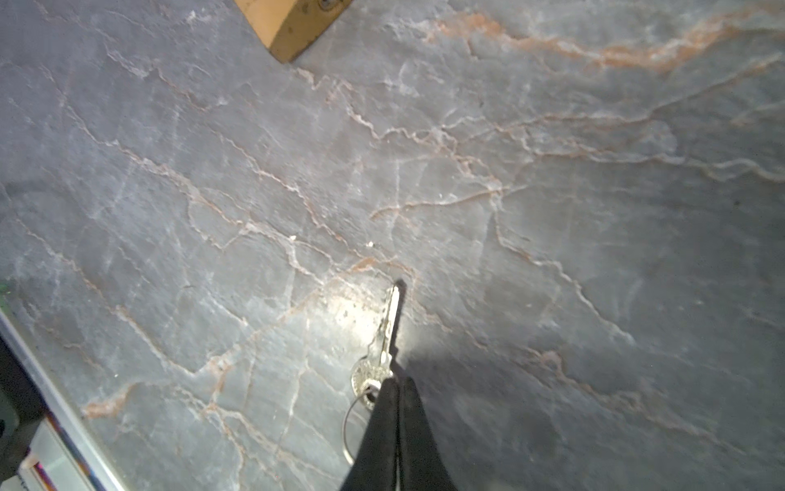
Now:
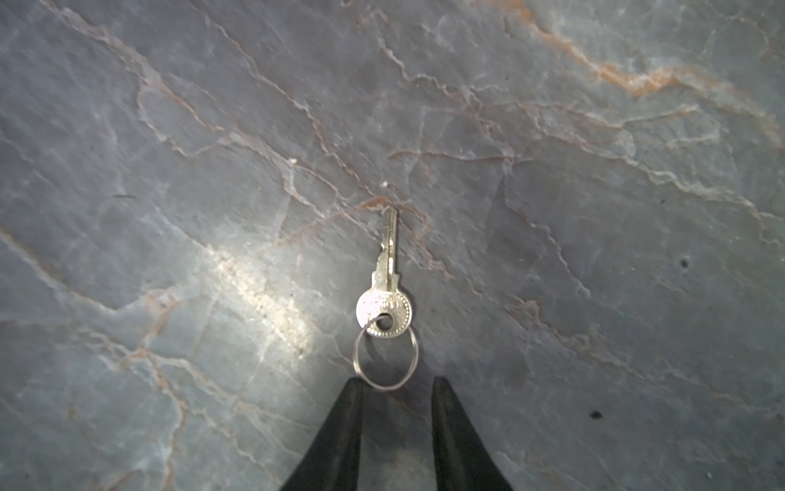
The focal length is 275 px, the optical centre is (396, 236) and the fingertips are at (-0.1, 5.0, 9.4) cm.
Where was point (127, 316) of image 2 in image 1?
[201, 378]
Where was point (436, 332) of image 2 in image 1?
[441, 390]
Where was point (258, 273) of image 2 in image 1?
[279, 338]
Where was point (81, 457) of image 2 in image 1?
[187, 484]
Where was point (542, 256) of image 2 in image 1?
[556, 298]
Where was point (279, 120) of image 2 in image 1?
[279, 204]
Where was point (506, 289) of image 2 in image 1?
[515, 340]
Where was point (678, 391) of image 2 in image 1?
out of view
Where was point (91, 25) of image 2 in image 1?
[158, 165]
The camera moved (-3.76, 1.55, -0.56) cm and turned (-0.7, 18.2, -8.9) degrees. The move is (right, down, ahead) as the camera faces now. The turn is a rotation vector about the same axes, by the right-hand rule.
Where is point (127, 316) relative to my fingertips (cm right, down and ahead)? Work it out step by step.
In image 1: (201, 378)
Lens distortion: small
Corrected for the turn = (201, 378) rotated by (0.7, -18.2, 8.9) degrees = (-6, 376)
Parallax in x = -6 - 127 = -133 px
Pixels from centre = -6 - 396 = -402 px
Depth = (focal length * move right - pixels from centre * move ahead) / parallax = (275 * (-3.76) - (-402) * (-0.56)) / (-133) = (-1034 - 225.12) / (-133) = -1259.12 / (-133) = 9.5 cm
Right of the camera ≈ -9.3 cm
Down from the camera ≈ 2.6 cm
Offset = (right, down, depth) - fingertips = (-9.3, 2.6, 9.5) - (-0.1, 5.0, 9.4) = (-9.2, -2.4, 0.1) cm
Would closing now pinch that exact spot? no
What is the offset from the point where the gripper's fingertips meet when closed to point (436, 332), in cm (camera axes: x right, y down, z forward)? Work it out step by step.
In image 1: (441, 390)
Lens distortion: small
Corrected for the turn = (441, 390) rotated by (0.7, -18.2, 8.9) degrees = (329, 386)
Parallax in x = 329 - 436 = -107 px
Pixels from centre = 329 - 396 = -67 px
Depth = (focal length * move right - pixels from centre * move ahead) / parallax = (275 * (-3.76) - (-67) * (-0.56)) / (-107) = (-1034 - 37.52) / (-107) = -1071.52 / (-107) = 10.0 cm
Right of the camera ≈ 1.5 cm
Down from the camera ≈ 3.3 cm
Offset = (right, down, depth) - fingertips = (1.5, 3.3, 10.0) - (-0.1, 5.0, 9.4) = (1.6, -1.7, 0.6) cm
Would closing now pinch that exact spot? maybe
